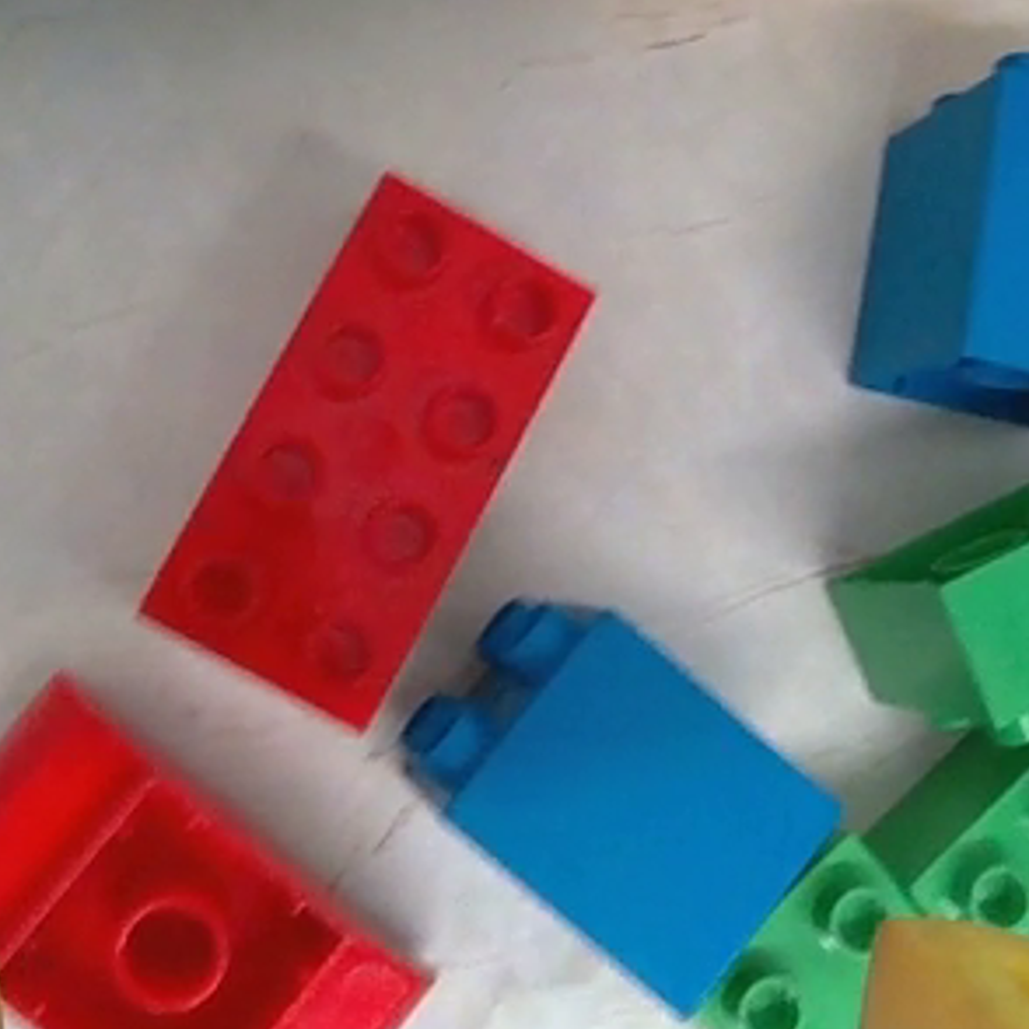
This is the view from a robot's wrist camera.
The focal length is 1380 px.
Using only one horizontal arrow key, which one, right or left, walks a crosshair from the red lego near (320, 544) onto the small blue brick near (586, 761)? right
In a mirrored, selfie-style preview of this shot, which way from the small blue brick near (586, 761) is the red lego near (320, 544): left or right? right
If you rotated this photo by 180 degrees, would the small blue brick near (586, 761) be the lower of the two, compared with the red lego near (320, 544)? no
